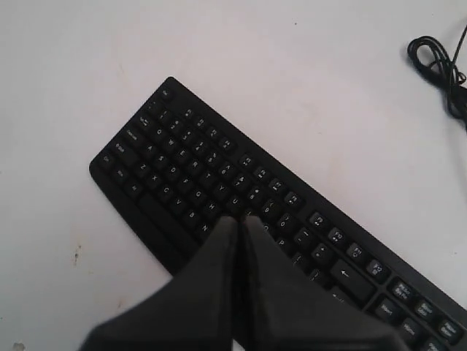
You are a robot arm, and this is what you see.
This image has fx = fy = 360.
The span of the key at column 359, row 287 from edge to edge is 16 millimeters.
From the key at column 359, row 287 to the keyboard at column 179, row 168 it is 192 millimeters.
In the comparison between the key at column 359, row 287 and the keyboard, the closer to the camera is the key.
